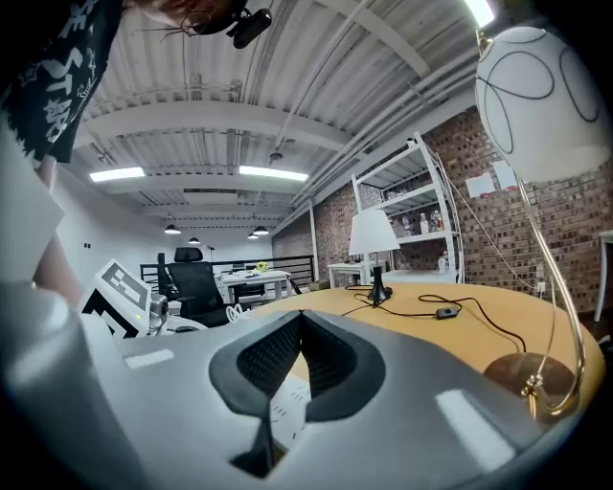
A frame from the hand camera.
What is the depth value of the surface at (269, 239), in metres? 4.938 metres
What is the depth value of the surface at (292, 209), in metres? 4.587 metres
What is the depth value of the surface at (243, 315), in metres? 0.379 metres
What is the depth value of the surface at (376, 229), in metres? 0.495 metres
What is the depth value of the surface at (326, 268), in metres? 3.208 metres
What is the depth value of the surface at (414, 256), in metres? 1.526 metres
